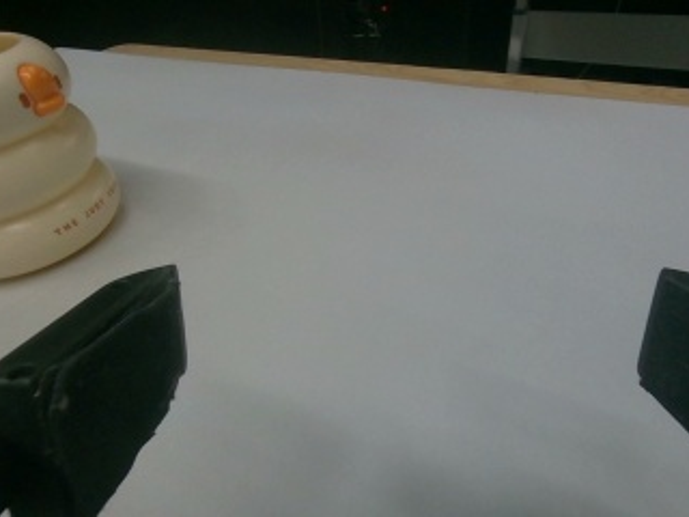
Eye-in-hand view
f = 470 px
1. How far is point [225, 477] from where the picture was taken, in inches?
6.1 inches
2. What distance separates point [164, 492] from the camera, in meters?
0.154 meters
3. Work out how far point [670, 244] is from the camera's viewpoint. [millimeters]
223 millimeters
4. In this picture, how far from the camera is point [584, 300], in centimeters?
20.1 centimeters
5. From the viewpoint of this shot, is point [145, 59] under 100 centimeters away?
yes
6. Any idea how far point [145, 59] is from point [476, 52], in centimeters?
146.2 centimeters
